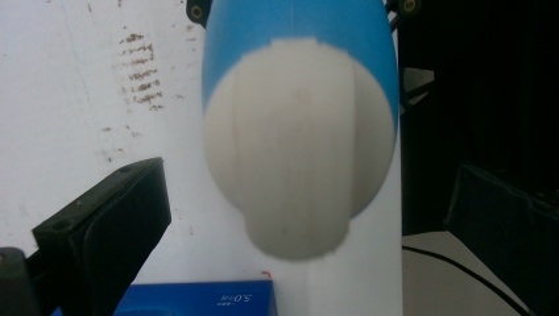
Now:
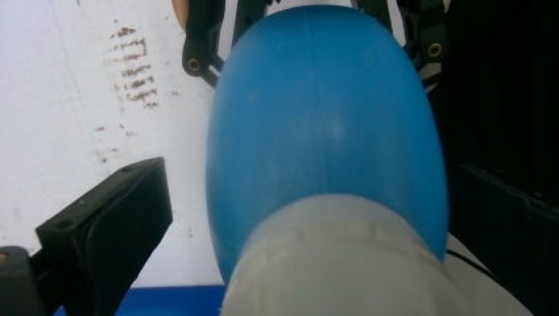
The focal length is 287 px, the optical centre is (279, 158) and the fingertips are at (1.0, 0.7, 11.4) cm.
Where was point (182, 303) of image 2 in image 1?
[182, 300]
